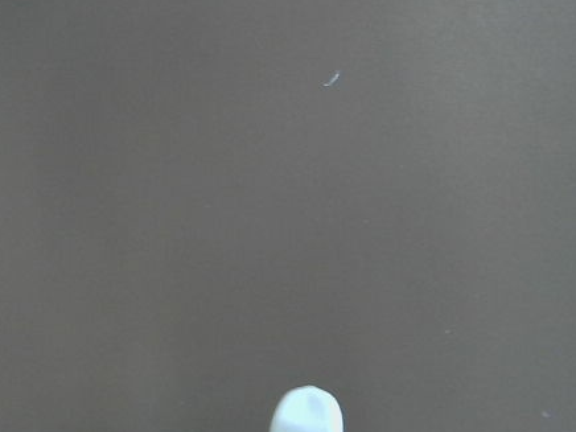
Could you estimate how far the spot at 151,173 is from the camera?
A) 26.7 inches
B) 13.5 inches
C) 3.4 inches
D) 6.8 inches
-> B
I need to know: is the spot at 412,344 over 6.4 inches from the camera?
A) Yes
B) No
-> A
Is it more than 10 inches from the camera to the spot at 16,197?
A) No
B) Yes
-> B
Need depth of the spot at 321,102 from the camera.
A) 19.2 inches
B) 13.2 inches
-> B
